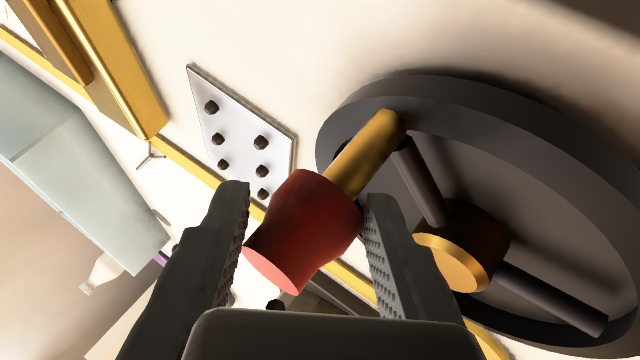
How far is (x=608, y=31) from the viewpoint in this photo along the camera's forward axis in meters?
0.137

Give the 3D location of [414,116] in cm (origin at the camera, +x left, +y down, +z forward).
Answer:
(-3.7, -2.5, 17.7)

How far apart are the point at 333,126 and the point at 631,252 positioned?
0.131 m

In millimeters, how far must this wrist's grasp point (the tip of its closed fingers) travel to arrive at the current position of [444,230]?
77

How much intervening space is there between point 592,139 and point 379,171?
0.372 ft

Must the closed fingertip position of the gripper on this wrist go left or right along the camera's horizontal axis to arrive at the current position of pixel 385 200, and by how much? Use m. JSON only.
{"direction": "right", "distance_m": 0.028}

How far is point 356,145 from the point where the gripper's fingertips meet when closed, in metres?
0.031

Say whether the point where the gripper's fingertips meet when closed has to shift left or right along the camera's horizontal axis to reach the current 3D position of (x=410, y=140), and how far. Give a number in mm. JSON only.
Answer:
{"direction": "right", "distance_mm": 43}

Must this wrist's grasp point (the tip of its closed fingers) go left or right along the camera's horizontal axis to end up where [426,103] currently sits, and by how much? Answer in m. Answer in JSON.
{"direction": "right", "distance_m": 0.045}

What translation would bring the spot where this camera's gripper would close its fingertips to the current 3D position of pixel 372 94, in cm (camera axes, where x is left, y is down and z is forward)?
(-2.7, -4.7, 2.3)

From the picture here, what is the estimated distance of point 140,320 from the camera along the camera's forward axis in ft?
0.298

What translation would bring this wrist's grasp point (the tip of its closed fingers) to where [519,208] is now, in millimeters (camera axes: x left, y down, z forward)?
(-93, 2, 29)

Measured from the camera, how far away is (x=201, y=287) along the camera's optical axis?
0.337 feet

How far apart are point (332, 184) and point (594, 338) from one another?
6.39 inches

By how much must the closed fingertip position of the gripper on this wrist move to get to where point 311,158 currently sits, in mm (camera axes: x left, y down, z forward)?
(1, -25, 149)

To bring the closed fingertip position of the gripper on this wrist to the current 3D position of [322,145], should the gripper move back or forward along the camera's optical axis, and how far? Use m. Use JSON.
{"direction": "forward", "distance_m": 0.074}

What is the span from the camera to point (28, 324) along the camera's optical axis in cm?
212.3

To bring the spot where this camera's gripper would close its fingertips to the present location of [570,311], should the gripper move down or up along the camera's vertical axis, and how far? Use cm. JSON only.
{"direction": "down", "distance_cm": 4.8}

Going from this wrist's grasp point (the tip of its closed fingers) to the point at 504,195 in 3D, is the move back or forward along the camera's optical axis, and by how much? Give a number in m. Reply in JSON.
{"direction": "forward", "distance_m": 0.029}

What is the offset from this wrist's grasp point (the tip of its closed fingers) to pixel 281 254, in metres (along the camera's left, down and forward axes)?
(0.008, 0.014, -0.023)
